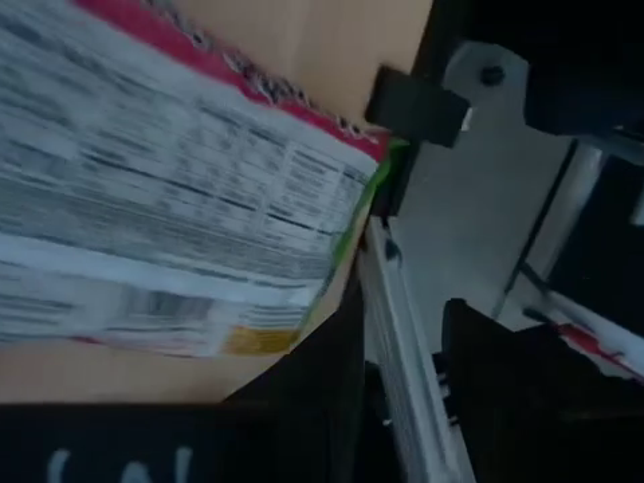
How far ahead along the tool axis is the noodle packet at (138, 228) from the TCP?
0.035 metres

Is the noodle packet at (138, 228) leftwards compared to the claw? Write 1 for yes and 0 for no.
1

